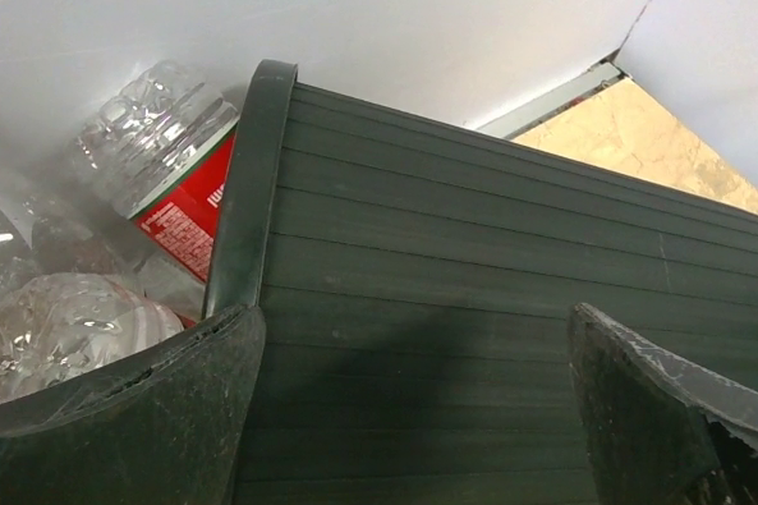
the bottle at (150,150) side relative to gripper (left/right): left
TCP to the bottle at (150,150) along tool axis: 8.5 cm
